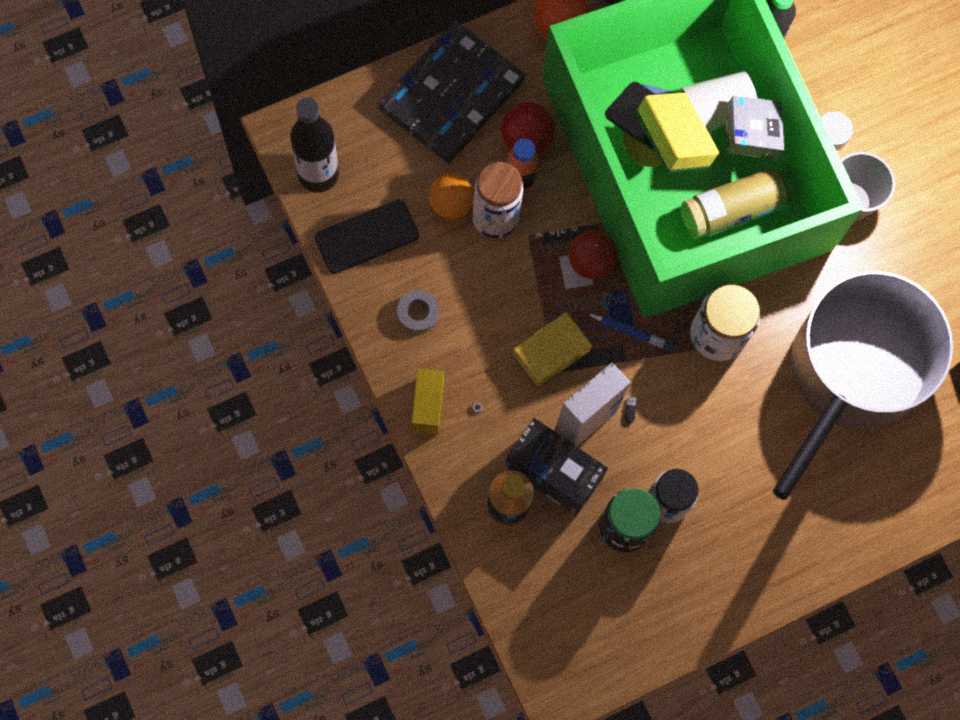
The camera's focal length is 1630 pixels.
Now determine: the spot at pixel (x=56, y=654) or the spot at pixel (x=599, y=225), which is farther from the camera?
spot at pixel (x=56, y=654)
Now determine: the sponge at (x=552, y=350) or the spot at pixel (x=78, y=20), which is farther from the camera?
spot at pixel (x=78, y=20)
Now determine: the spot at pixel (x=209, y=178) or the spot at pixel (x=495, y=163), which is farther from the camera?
spot at pixel (x=209, y=178)
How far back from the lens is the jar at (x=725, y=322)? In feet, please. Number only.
7.3
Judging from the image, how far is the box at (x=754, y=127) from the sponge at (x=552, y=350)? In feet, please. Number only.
1.4
